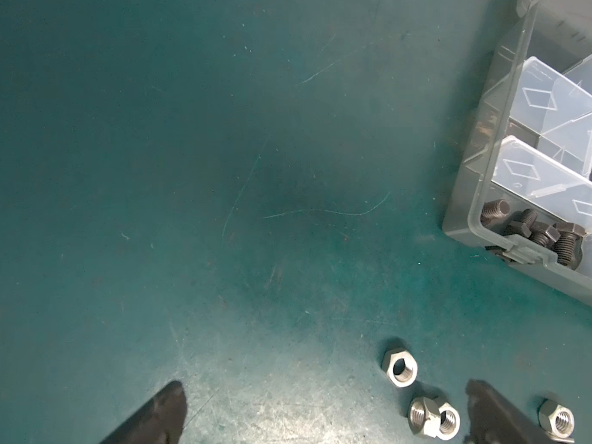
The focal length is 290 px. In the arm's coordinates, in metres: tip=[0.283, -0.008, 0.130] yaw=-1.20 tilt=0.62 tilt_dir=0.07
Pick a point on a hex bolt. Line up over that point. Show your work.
Hex bolt: at (571, 231)
Where the gripper would land: (288, 333)
Error right in the image ≈ 0.243 m
Error up in the image ≈ 0.073 m
Image right, in the arm's axes = (cos(yaw), sin(yaw)) = (cos(-1.20), sin(-1.20)) = (0.362, -0.932)
Image up, in the arm's axes = (-sin(yaw), cos(yaw)) = (0.932, 0.362)
Move = error right × image right + error up × image up = 0.243 × (0.362, -0.932) + 0.073 × (0.932, 0.362) = (0.156, -0.200) m
New position = tip + move = (0.283, -0.008) + (0.156, -0.200) = (0.439, -0.208) m
Distance to move = √(0.156² + (-0.200)²) = 0.254 m
Lined up already (within 0.02 m)? 0.254 ≥ 0.02, so no
